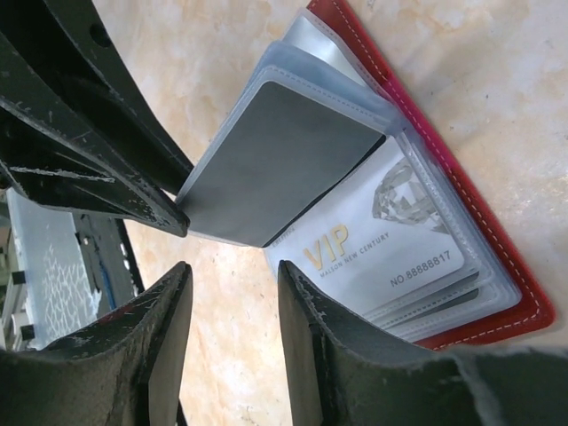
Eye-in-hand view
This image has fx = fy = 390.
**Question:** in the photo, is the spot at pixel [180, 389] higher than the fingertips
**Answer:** No.

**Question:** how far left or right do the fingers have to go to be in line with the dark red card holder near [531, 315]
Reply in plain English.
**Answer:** I'd say 9.3 cm to the right.

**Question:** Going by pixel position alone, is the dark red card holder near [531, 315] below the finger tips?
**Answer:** Yes.

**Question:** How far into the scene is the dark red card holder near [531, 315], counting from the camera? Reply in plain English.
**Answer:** Somewhere near 11.9 cm.

